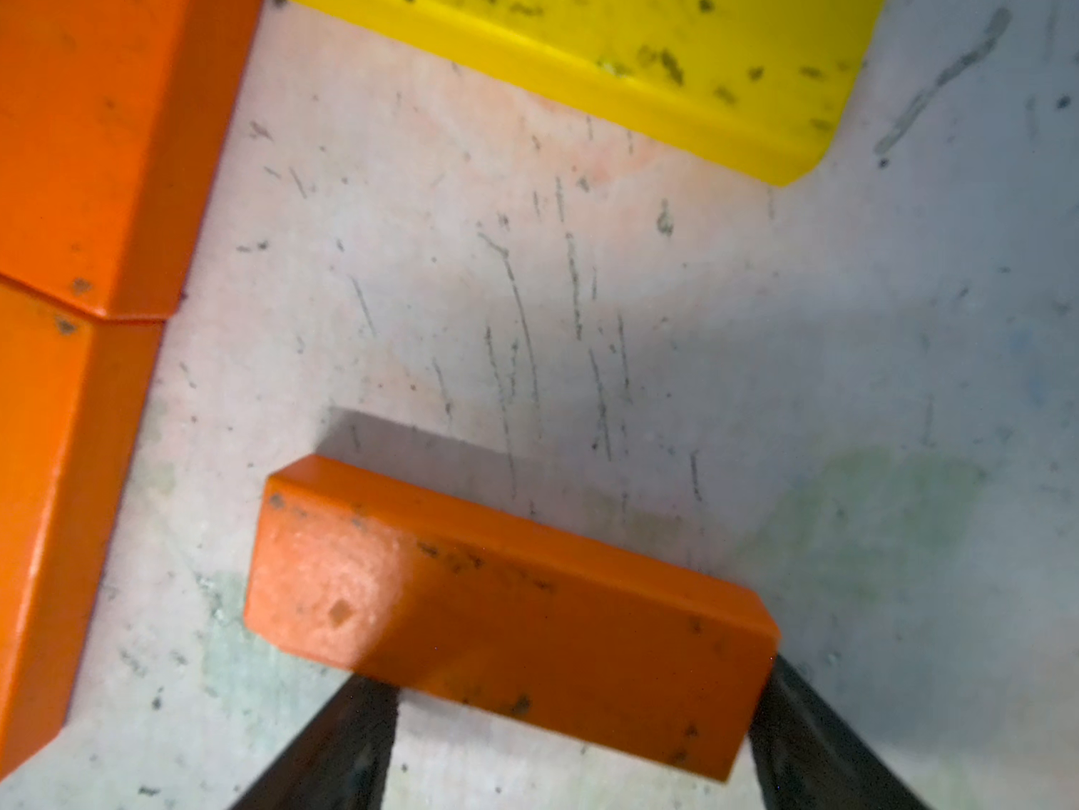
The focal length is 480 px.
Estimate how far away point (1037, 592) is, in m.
0.09
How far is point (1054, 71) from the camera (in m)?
0.08
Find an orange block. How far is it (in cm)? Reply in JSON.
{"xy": [500, 613], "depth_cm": 7.8}
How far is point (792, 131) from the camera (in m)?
0.07
